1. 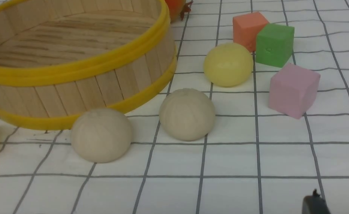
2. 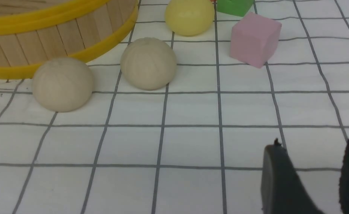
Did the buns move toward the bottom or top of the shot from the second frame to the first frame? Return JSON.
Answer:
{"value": "bottom"}
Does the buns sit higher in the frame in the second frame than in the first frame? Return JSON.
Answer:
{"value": "yes"}
